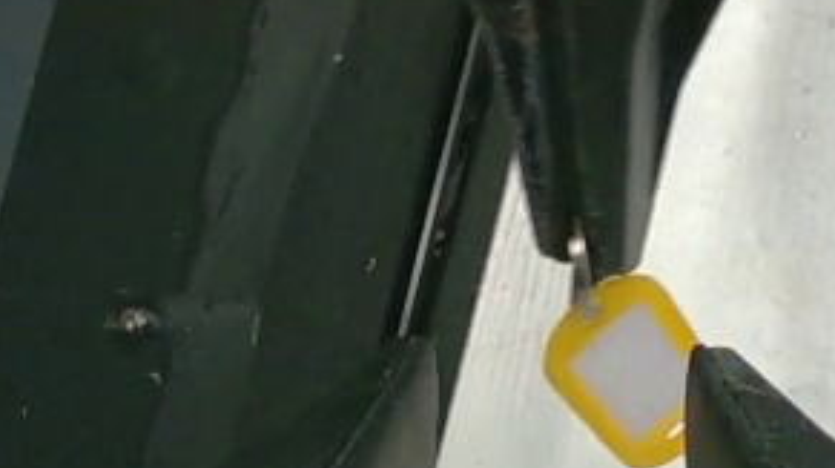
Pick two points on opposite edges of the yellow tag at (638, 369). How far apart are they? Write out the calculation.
True size ≈ 2.1 cm
Edges: (582, 420), (687, 326)
Apparent size = √((687 − 582)² + (420 − 326)²) = 141 px
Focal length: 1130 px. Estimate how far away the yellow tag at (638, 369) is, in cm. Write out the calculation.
Depth = focal length × true size ÷ apparent size = 1130 × 2.1 ÷ 141 = 16.8 cm
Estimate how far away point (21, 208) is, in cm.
35.4
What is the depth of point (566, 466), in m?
0.316
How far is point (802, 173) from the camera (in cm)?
31.5
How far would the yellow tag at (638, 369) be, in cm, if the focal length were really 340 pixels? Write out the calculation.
Depth = focal length × true size ÷ apparent size = 340 × 2.1 ÷ 141 = 5.1 cm
